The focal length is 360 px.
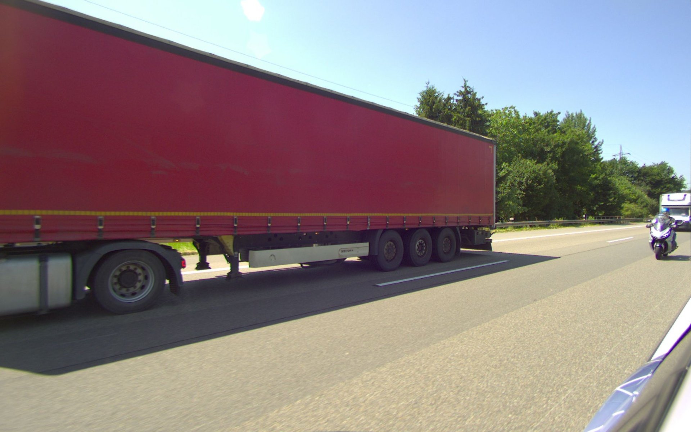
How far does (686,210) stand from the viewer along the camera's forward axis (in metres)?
31.6

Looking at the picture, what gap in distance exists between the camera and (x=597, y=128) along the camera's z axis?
61668mm

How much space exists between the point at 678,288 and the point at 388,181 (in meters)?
6.18

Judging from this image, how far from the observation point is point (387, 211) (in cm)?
888

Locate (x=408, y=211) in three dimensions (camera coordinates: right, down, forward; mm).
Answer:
(1780, -23, 9396)

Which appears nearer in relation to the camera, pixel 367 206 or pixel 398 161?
pixel 367 206

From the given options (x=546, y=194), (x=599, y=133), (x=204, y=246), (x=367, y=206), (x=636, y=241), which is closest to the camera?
(x=204, y=246)

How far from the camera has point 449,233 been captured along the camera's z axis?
10.8 m

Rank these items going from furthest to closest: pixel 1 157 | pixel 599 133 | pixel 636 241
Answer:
pixel 599 133 → pixel 636 241 → pixel 1 157

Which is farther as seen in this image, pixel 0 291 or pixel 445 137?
pixel 445 137

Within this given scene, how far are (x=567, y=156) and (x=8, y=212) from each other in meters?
55.5

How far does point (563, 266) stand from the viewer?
31.6ft

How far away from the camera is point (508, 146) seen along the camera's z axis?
47.8m

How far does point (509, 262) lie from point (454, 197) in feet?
7.91

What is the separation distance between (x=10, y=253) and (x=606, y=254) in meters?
15.9

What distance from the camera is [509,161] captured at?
43.2 metres

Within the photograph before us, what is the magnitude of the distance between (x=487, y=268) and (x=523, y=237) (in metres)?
13.2

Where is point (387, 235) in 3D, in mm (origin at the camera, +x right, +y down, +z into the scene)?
(1159, 573, 8857)

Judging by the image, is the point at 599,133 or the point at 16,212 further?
the point at 599,133

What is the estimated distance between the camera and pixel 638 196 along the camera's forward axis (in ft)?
247

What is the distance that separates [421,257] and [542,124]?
1928 inches

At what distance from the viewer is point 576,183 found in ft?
164

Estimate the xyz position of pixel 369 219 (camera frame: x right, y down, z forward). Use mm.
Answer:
(677, 167, 8425)
